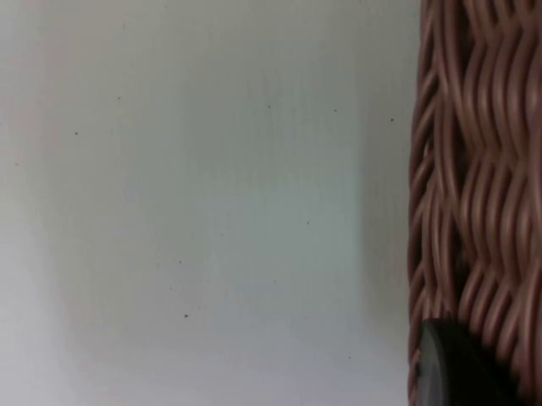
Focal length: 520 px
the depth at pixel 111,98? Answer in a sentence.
Its depth is about 207 mm.
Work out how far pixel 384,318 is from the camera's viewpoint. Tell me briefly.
About 285 mm.
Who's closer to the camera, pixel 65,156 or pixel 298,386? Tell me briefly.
Going with pixel 65,156.
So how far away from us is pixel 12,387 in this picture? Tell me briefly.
About 215 mm from the camera.
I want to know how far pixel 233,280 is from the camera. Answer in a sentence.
The depth is 244 mm.
